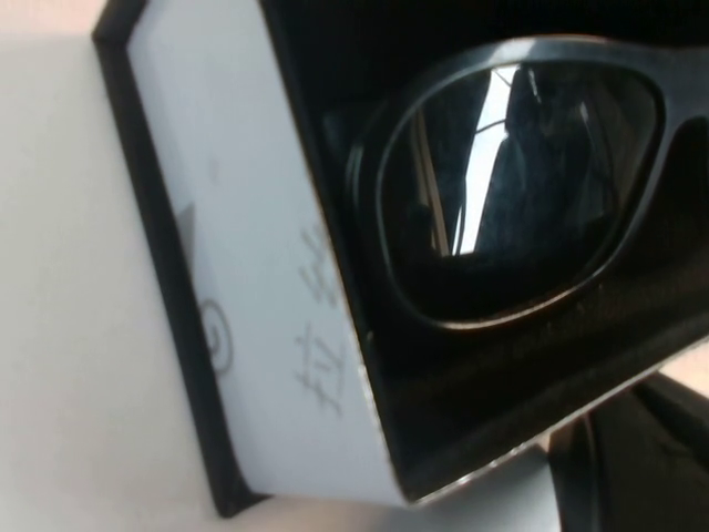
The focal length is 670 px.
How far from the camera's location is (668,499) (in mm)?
74

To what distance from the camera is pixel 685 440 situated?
87 mm
